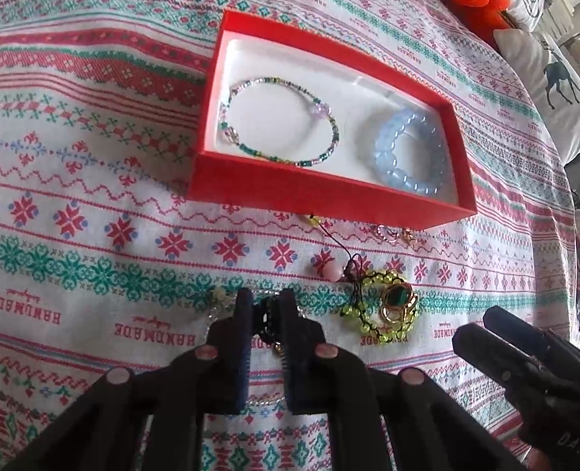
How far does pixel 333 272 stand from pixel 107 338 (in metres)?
0.128

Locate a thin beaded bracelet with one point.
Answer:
(283, 122)

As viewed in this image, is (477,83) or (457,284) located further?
(477,83)

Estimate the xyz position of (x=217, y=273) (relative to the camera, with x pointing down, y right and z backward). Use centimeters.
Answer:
(1.9, -3.6, -13.9)

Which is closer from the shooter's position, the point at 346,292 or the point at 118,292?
the point at 118,292

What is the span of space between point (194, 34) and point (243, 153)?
121mm

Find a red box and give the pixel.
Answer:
(322, 201)

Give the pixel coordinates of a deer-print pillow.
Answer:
(558,88)

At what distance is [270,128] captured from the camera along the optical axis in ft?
0.440

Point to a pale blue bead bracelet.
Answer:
(410, 149)

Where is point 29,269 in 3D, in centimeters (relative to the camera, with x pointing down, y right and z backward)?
(1.8, -12.4, -9.3)

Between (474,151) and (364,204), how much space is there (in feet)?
0.825

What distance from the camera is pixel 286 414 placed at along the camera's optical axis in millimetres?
135

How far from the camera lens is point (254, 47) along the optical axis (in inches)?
5.31

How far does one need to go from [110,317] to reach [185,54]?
170 mm

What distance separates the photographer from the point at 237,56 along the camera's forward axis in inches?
5.20

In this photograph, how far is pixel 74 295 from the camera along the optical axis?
0.106 metres

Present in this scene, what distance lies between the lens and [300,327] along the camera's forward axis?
100 mm

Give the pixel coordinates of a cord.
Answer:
[351, 268]

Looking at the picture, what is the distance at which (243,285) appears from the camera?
0.145m

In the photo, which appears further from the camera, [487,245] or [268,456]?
[487,245]

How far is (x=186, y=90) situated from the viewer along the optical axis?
156 mm
